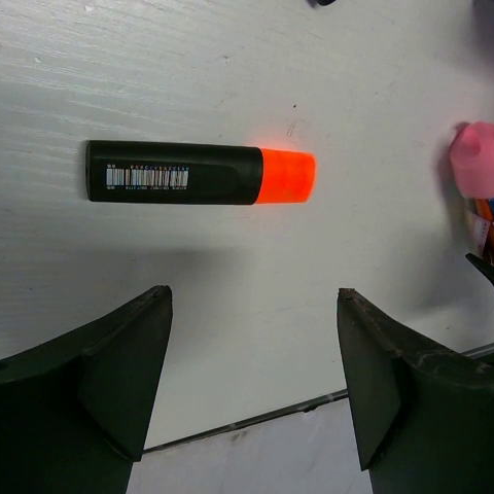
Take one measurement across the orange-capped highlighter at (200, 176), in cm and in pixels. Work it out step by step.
Physical size ~ 2.5 cm
Edges: (200, 203), (201, 145)
Size in pixels = sqrt((201 - 200)**2 + (203 - 145)**2) = 58 px
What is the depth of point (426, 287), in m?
0.346
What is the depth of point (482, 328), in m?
0.459
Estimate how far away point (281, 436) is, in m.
0.320
